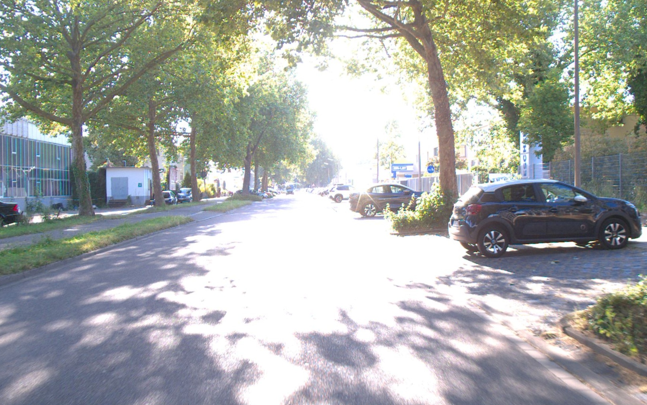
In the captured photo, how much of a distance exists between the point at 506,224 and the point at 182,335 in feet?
28.7

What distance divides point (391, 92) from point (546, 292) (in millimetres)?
17568

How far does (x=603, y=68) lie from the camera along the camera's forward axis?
4518 centimetres

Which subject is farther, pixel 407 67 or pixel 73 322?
pixel 407 67

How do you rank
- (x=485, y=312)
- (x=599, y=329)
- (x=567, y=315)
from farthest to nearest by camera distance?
1. (x=485, y=312)
2. (x=567, y=315)
3. (x=599, y=329)

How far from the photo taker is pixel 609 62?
4251cm

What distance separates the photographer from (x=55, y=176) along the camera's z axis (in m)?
63.6

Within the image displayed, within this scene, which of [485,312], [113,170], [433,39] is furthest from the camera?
[113,170]

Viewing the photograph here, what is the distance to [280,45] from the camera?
14898 millimetres

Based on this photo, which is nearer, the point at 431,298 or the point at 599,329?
the point at 599,329

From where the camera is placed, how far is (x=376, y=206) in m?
32.7

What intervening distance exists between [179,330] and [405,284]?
4329 mm

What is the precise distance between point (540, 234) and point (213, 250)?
7278 millimetres

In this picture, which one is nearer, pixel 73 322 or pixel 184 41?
pixel 73 322

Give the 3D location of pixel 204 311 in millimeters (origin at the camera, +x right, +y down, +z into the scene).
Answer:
(-1408, 1233, 7652)

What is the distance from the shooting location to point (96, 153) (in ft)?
256

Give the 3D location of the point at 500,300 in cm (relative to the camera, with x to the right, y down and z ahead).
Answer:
(230, 121, 842)

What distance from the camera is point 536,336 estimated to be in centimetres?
658

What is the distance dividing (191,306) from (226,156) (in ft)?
186

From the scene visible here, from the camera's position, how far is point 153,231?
22.5 m

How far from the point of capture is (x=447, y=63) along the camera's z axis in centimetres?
2248

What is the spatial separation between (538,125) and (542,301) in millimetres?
29689

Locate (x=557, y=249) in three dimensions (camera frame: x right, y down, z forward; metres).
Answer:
(4.96, 0.95, 13.70)
